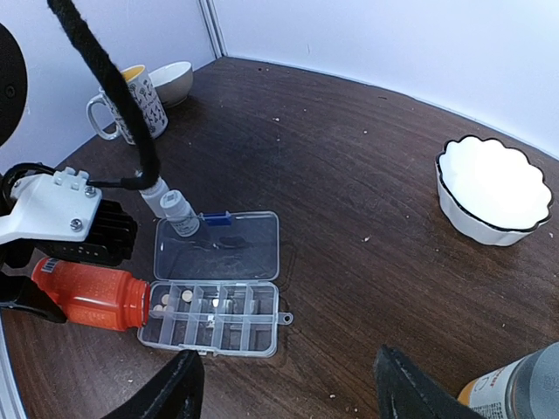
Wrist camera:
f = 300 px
Operator: Left or right: which direction should I push the white scalloped bowl at (495, 196) to close its gap with the photo's centre line?
a: left b: right
Robot: a
Operator: If the robot shifts sideways to the camera's right, does it go away from or toward the white scalloped bowl at (495, 196)?
a: toward b: away from
Robot: a
